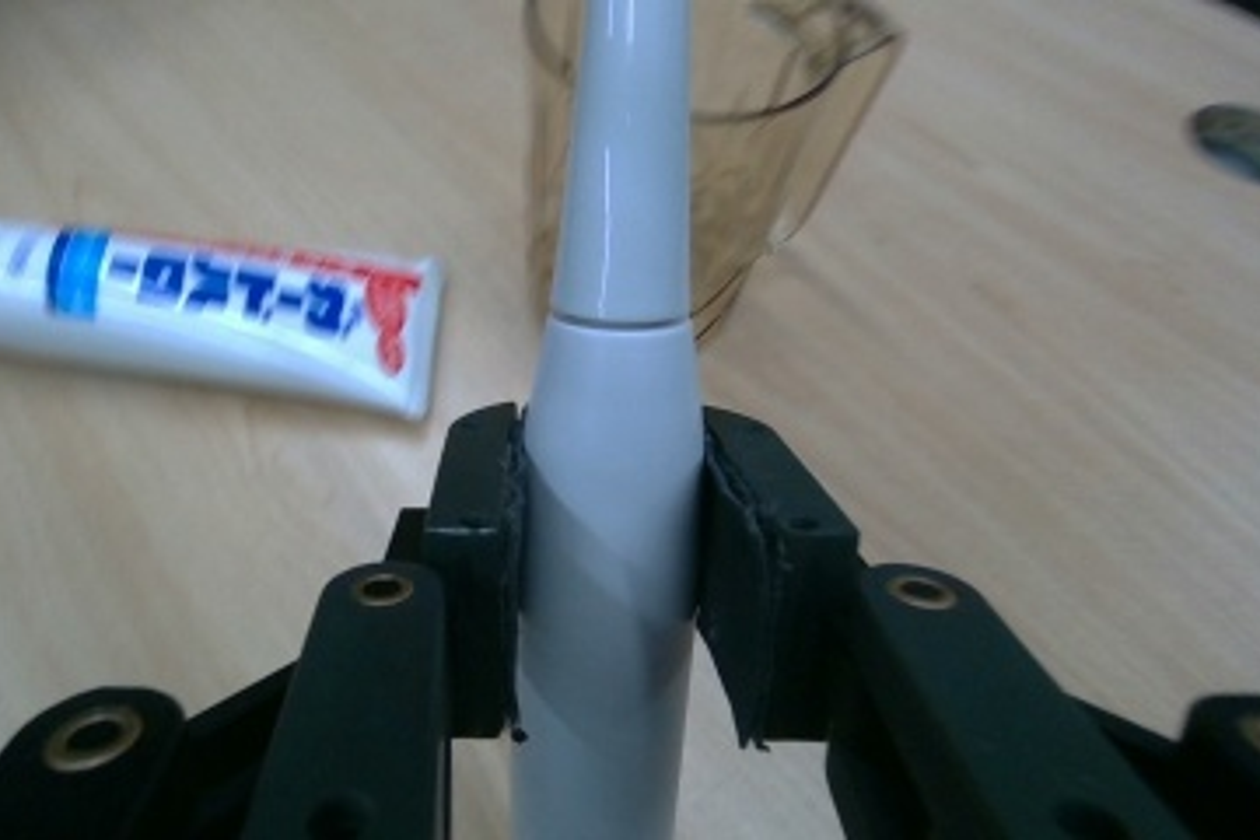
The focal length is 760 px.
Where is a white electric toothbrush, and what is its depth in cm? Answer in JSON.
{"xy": [614, 428], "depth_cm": 8.5}
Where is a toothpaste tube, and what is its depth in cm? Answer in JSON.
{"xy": [274, 320], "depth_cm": 22.7}
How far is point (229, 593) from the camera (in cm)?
20.9
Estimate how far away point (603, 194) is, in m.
0.081
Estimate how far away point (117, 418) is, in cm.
23.6
